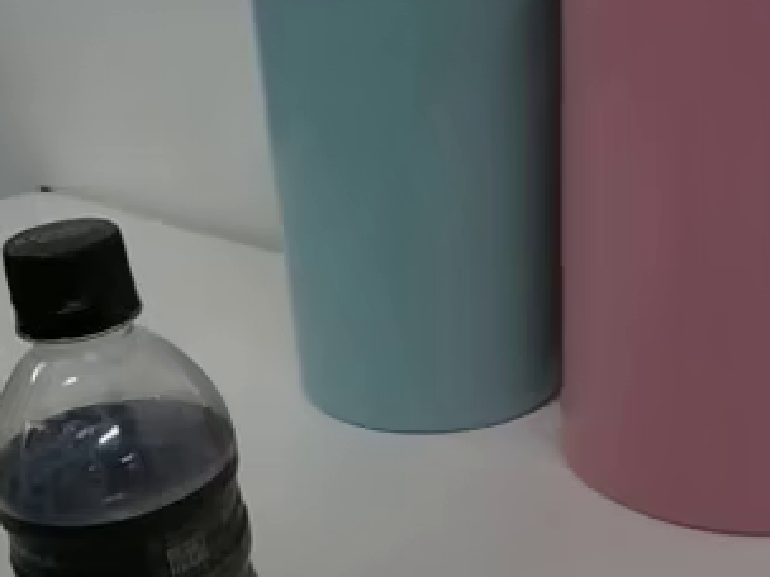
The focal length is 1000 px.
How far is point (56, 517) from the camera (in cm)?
24.9
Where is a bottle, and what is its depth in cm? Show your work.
Pixel: (132, 535)
Edges: (11, 555), (242, 497)
Span in pixels = sqrt((242 - 11)^2 + (555 - 497)^2) = 238 px
Physical span: about 6.4 cm
Distance = focal length * physical span / span in pixels = 1000 * 6.4 / 238 = 26.9 cm
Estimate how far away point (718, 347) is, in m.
0.38
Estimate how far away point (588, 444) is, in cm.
44.6
